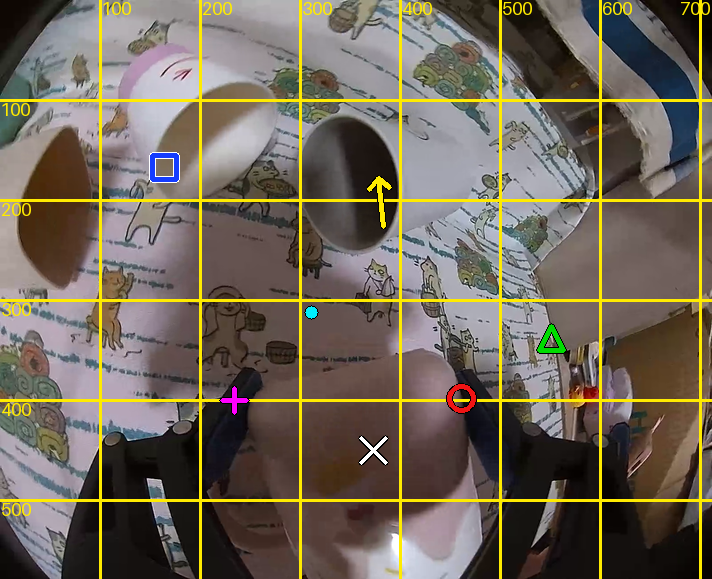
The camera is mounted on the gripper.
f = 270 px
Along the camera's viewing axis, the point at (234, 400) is 8.4 cm out.
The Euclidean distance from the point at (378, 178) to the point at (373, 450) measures 17.9 cm.
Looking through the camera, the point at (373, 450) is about 7.9 cm away.
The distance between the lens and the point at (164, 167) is 10.8 cm.
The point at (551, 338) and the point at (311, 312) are 36.4 cm apart.
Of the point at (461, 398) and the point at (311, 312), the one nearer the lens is the point at (461, 398).
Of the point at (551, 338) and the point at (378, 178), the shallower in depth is the point at (378, 178).
